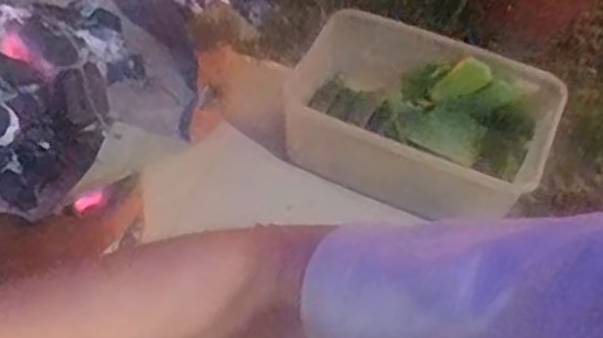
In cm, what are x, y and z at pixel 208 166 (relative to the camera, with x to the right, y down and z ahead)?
(-11.2, -0.3, 86.6)

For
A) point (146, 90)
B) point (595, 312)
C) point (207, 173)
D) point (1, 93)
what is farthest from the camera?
point (207, 173)

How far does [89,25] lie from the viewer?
0.642 meters

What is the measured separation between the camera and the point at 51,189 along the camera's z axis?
1.768ft

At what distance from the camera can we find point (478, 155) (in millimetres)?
839

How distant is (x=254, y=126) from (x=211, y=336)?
582mm

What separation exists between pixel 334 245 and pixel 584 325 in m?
0.117

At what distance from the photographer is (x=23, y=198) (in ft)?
1.757

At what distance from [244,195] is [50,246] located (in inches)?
11.73

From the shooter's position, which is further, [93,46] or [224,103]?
[224,103]

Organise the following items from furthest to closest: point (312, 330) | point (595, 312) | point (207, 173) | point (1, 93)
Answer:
point (207, 173)
point (1, 93)
point (312, 330)
point (595, 312)

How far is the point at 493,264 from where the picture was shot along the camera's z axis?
0.963 ft

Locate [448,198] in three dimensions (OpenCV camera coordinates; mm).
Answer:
(149, 31, 757)

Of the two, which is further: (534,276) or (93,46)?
(93,46)

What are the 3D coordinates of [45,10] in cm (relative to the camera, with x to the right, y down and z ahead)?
(-22.4, -14.0, 62.3)

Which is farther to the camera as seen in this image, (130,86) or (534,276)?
(130,86)

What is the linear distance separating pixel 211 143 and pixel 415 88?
252 millimetres

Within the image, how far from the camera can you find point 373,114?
2.704ft

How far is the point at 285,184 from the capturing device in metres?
0.859

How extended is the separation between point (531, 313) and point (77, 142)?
15.44 inches

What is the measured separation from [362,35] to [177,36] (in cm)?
28.4

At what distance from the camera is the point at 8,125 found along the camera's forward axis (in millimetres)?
545

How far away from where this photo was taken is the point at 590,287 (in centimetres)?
26.8
